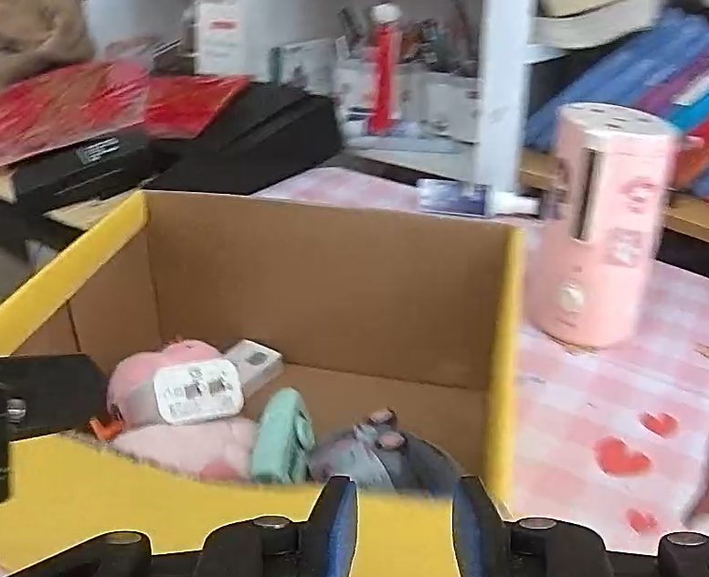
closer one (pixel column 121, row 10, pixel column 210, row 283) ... pixel column 210, row 283
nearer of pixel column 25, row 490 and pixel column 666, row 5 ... pixel column 25, row 490
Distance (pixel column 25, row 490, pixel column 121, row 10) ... 1.104 metres
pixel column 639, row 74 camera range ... 0.632 metres
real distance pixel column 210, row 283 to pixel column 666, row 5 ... 0.517 metres
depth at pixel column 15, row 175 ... 0.681 metres
